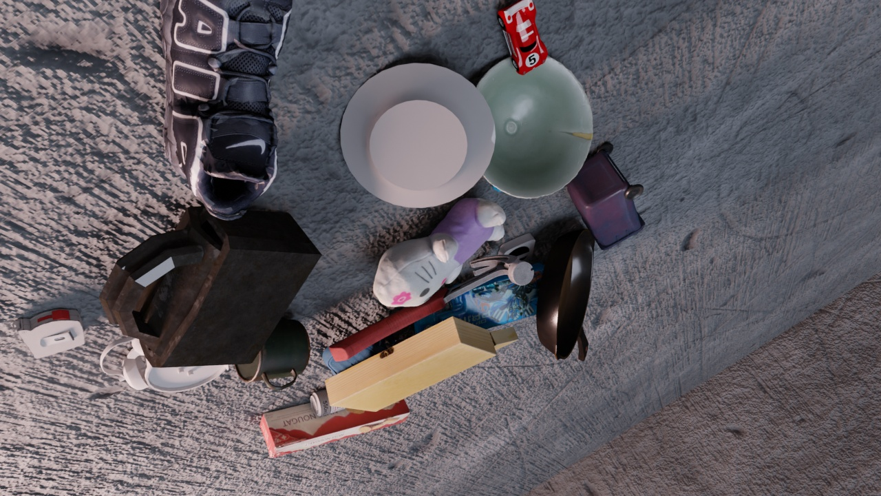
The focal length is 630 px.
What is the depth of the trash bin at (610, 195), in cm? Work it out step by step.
Opposite edges: (587, 157), (637, 231)
True size across the view ≈ 14.2 cm
Size in pixels = √((637 − 587)² + (231 − 157)²) = 89 px
Distance from the camera = focal length × true size / size in pixels = 630 × 14.2 / 89 = 100.5 cm
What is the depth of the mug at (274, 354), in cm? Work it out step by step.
Opposite edges: (244, 381), (302, 324)
True size across the view ≈ 11.4 cm
Size in pixels = √((302 − 244)² + (381 − 324)²) = 81 px
Distance from the camera = focal length × true size / size in pixels = 630 × 11.4 / 81 = 88.7 cm
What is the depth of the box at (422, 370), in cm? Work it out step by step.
Opposite edges: (338, 406), (506, 328)
True size across the view ≈ 30.9 cm
Size in pixels = √((506 − 338)² + (406 − 328)²) = 185 px
Distance from the camera = focal length × true size / size in pixels = 630 × 30.9 / 185 = 105.2 cm
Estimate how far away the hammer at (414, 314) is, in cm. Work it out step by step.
Opposite edges: (329, 347), (529, 263)
True size across the view ≈ 32.7 cm
Size in pixels = √((529 − 329)² + (347 − 263)²) = 217 px
Distance from the camera = focal length × true size / size in pixels = 630 × 32.7 / 217 = 94.9 cm
